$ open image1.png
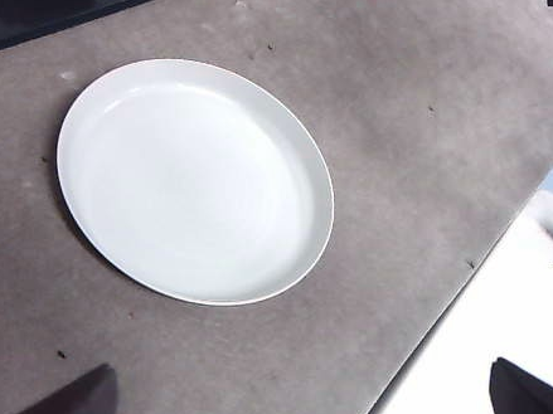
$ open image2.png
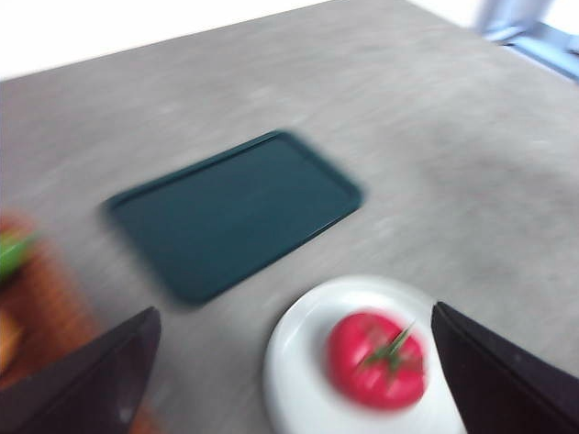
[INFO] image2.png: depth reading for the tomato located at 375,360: 32.0 cm
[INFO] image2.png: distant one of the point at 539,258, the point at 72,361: the point at 539,258
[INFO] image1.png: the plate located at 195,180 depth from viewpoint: 39.9 cm
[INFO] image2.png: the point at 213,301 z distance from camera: 39.6 cm
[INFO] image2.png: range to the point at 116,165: 49.6 cm
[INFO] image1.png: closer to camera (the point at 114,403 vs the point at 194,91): the point at 114,403
